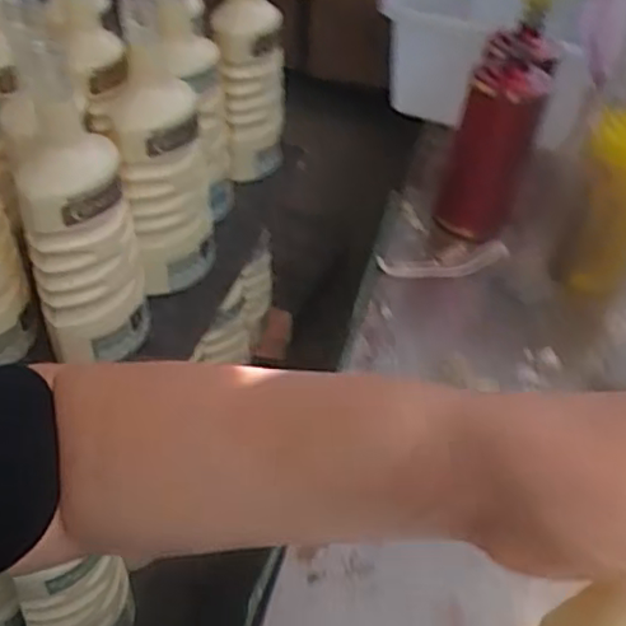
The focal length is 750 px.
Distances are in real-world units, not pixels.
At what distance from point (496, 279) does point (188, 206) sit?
337 millimetres

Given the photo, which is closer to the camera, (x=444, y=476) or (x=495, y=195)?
(x=444, y=476)

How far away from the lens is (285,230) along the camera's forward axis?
5.617ft

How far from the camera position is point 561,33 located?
82.1 cm

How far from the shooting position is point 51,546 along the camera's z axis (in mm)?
345

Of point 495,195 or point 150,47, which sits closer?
point 150,47

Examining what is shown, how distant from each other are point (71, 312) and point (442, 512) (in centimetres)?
39.6

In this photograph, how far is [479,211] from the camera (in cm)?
98.0

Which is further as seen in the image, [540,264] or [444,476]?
[540,264]

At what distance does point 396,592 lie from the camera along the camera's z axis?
519 mm

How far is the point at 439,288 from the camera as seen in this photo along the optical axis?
80.5 cm

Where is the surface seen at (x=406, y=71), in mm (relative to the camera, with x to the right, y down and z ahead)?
(130, -335, 1066)

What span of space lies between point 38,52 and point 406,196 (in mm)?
495

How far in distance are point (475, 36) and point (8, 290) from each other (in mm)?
675

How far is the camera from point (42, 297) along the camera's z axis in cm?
56.2

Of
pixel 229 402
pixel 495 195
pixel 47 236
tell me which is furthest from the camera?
pixel 495 195

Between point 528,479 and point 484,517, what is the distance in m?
0.028

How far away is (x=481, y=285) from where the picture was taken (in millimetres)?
800

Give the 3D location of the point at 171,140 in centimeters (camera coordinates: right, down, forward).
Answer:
(-11.4, -13.8, 60.4)

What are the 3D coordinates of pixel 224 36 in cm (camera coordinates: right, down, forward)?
(-8.5, -26.4, 72.7)

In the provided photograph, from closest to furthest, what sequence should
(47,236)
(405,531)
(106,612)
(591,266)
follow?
(405,531), (47,236), (106,612), (591,266)

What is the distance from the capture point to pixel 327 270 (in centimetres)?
175.1

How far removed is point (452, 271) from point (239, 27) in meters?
0.328
